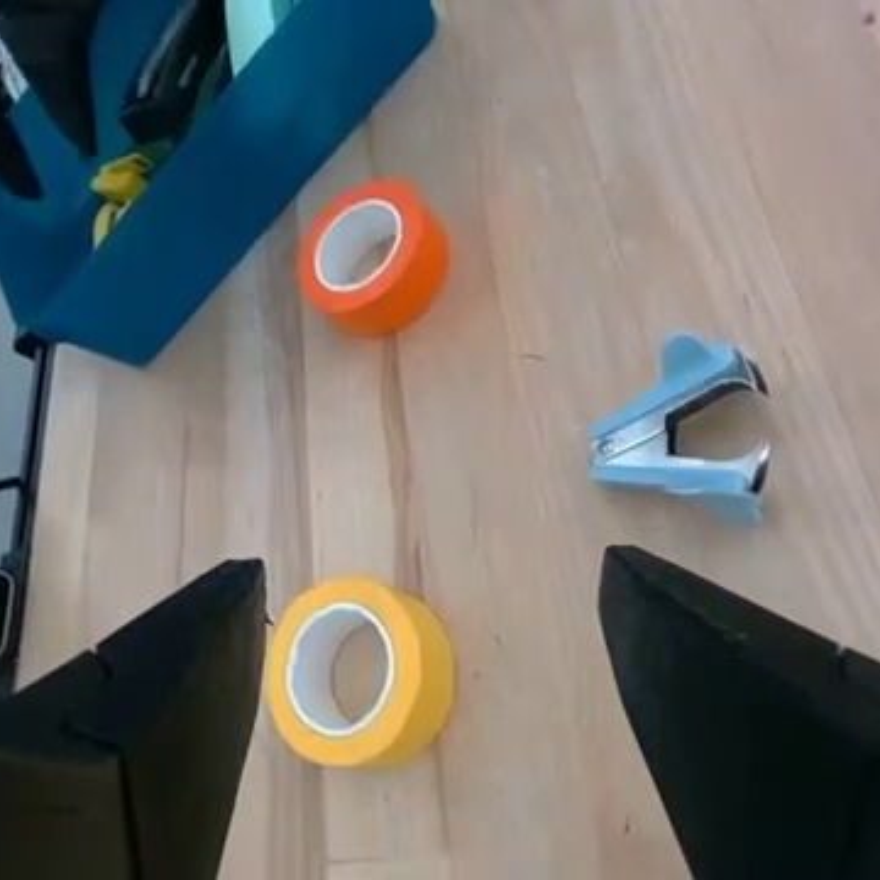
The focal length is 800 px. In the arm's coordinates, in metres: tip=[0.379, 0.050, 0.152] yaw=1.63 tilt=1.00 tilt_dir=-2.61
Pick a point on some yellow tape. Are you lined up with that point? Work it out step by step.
Yellow tape: pixel (358, 671)
Where the gripper would land, going straight down: (707, 722)
Offset right in the image: about -0.114 m
Offset up in the image: about 0.028 m
Image right, in the arm's axes = (cos(yaw), sin(yaw)) = (cos(1.63), sin(1.63)) = (-0.059, 0.998)
Image up, in the arm's axes = (-sin(yaw), cos(yaw)) = (-0.998, -0.059)
Move = offset right * image right + offset up * image up = -0.114 * (-0.059, 0.998) + 0.028 * (-0.998, -0.059) = (-0.021, -0.115) m
Goal = tip + move = (0.379, 0.050) + (-0.021, -0.115) = (0.358, -0.065) m
Length of the move = sqrt((-0.021)^2 + (-0.115)^2) = 0.117 m
Lined up (within 0.02 m)? 0.117 >= 0.02, so no
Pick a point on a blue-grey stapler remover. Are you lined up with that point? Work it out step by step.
Blue-grey stapler remover: pixel (636, 446)
Where the gripper would land, going straight down: (707, 722)
Offset right in the image: about 0.000 m
Offset up in the image: about 0.078 m
Image right, in the arm's axes = (cos(yaw), sin(yaw)) = (cos(1.63), sin(1.63)) = (-0.059, 0.998)
Image up, in the arm's axes = (-sin(yaw), cos(yaw)) = (-0.998, -0.059)
Move = offset right * image right + offset up * image up = 0.000 * (-0.059, 0.998) + 0.078 * (-0.998, -0.059) = (-0.078, -0.005) m
Goal = tip + move = (0.379, 0.050) + (-0.078, -0.005) = (0.301, 0.045) m
Length of the move = sqrt((-0.078)^2 + (-0.005)^2) = 0.078 m
Lined up (within 0.02 m)? 0.078 >= 0.02, so no
